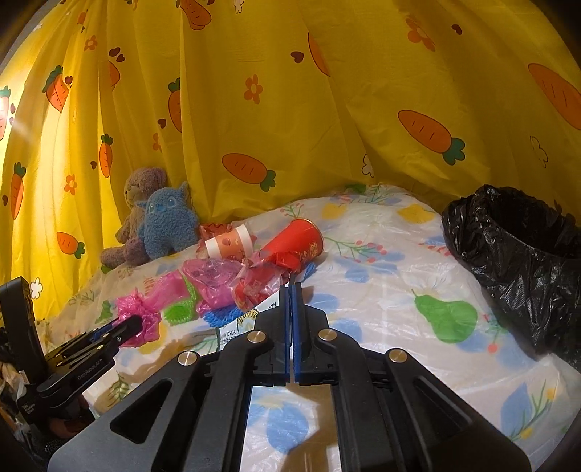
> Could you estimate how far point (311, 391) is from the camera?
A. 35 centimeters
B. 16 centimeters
B
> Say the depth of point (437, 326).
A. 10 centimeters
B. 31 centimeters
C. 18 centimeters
C
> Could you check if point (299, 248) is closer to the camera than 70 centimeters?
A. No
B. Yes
B
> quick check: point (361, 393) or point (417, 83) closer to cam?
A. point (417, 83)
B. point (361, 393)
B
